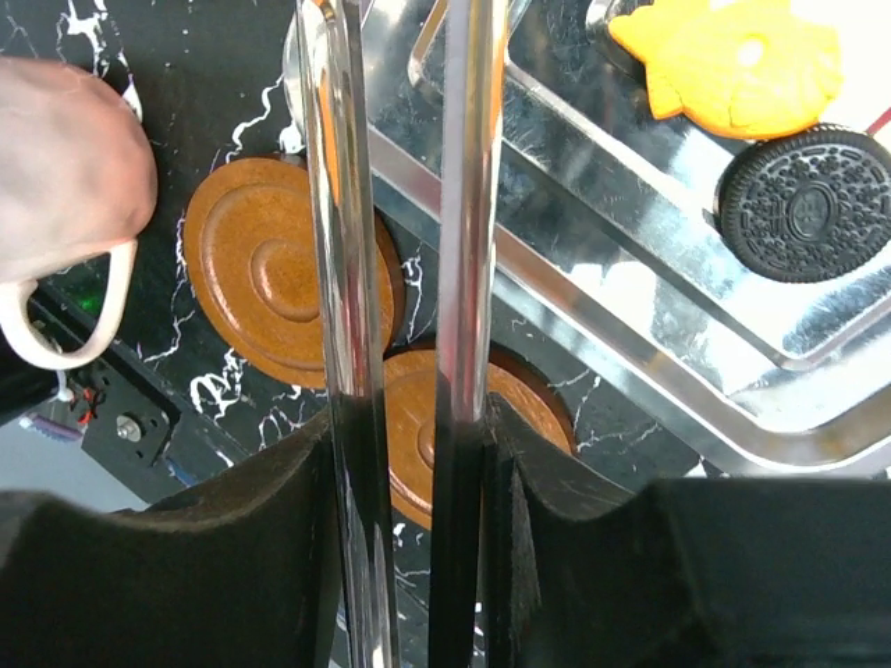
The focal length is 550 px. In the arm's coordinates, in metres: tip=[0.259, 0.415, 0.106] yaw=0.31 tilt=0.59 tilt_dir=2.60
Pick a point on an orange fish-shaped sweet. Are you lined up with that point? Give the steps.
Orange fish-shaped sweet: at (753, 73)
Spot straight below the gripper: (499, 306)
Gap right in the image ~ 0.070 m
Gap up in the image ~ 0.083 m
Image right, in the arm's axes = (cos(yaw), sin(yaw)) = (cos(0.31), sin(0.31)) = (0.952, 0.305)
Image up, in the arm's axes = (-sin(yaw), cos(yaw)) = (-0.305, 0.952)
Move = gap right * image right + gap up * image up = 0.070 * (0.952, 0.305) + 0.083 * (-0.305, 0.952) = (0.041, 0.100) m
Goal = tip + move = (0.259, 0.415) + (0.041, 0.100) = (0.300, 0.515) m
Distance to move = sqrt(0.041**2 + 0.100**2) = 0.108 m
Lined up (within 0.02 m)? 0.108 >= 0.02, so no
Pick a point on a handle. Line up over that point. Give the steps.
Handle: at (22, 337)
Spot straight below the gripper: (499, 306)
Gap right in the image ~ -0.177 m
Gap up in the image ~ -0.016 m
Image right, in the arm's axes = (cos(yaw), sin(yaw)) = (cos(0.31), sin(0.31)) = (0.952, 0.305)
Image up, in the arm's axes = (-sin(yaw), cos(yaw)) = (-0.305, 0.952)
Move = gap right * image right + gap up * image up = -0.177 * (0.952, 0.305) + (-0.016) * (-0.305, 0.952) = (-0.164, -0.069) m
Goal = tip + move = (0.259, 0.415) + (-0.164, -0.069) = (0.095, 0.346) m
Distance to move = sqrt((-0.164)**2 + (-0.069)**2) = 0.178 m
Lined up before moving (within 0.02 m)? 0.178 >= 0.02, so no
